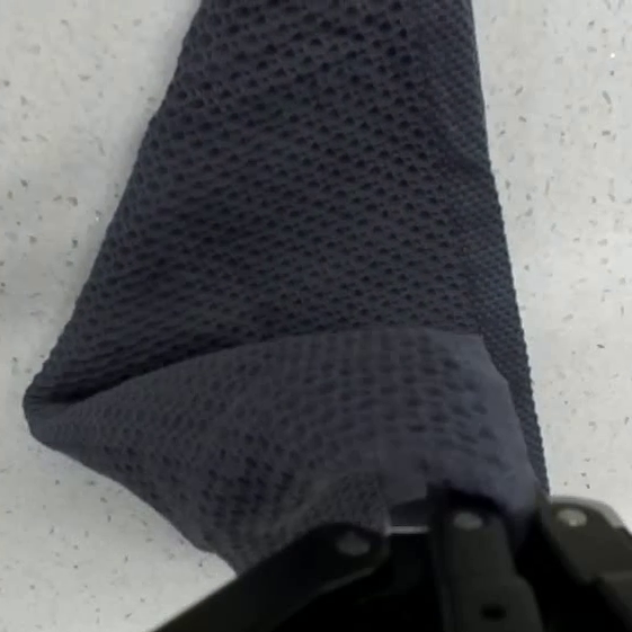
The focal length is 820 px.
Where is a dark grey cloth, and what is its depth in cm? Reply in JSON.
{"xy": [328, 204], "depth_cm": 26.2}
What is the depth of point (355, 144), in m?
0.26
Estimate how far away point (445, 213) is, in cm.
26.5
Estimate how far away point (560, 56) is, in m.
0.26
